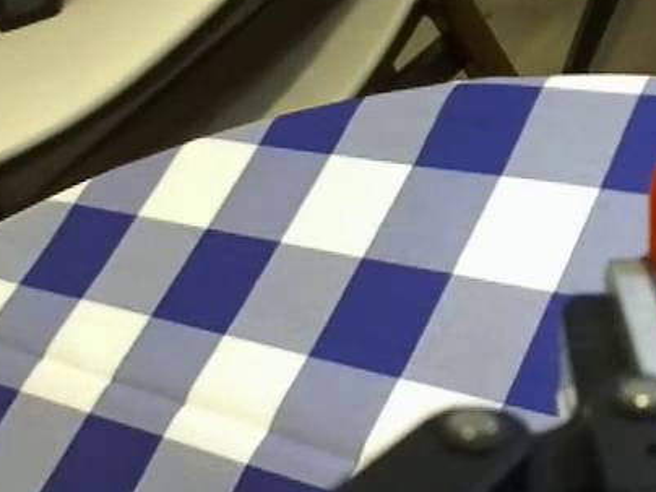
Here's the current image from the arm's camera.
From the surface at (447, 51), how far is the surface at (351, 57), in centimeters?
Around 12.8cm.
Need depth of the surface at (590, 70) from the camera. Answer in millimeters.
About 1491mm from the camera.
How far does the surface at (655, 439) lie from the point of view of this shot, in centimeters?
Close to 11.8cm.
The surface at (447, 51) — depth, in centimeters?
Around 110.8cm.
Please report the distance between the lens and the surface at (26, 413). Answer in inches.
It's 19.0in away.
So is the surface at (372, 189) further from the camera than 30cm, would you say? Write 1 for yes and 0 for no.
1
